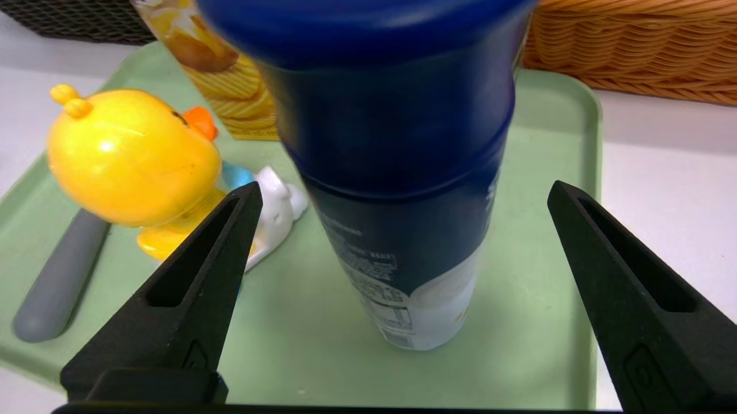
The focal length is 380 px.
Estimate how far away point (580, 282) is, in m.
0.098
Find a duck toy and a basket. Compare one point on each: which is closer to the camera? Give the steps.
Duck toy: at (139, 167), depth ~ 13.1 cm
Basket: at (641, 46), depth ~ 20.7 cm
Depths: 13.1 < 20.7
Closer to the camera: duck toy
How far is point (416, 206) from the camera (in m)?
0.071
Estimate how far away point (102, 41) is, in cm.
37.3
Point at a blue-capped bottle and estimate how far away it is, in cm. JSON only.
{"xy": [352, 71], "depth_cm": 4.8}
